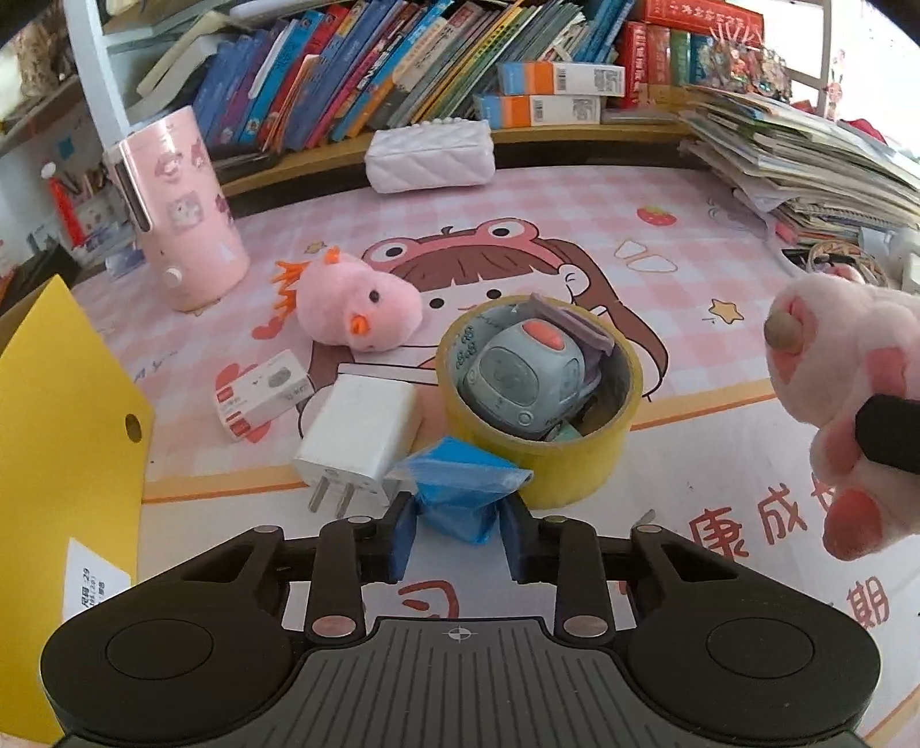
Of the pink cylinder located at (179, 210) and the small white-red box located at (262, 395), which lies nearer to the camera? The small white-red box
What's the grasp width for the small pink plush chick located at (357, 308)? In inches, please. 2 inches
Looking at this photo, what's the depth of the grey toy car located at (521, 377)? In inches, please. 6 inches
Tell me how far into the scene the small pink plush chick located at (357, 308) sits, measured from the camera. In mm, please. 214 millimeters
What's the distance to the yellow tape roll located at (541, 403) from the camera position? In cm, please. 15 centimeters
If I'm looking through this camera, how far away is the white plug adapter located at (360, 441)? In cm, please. 17 centimeters
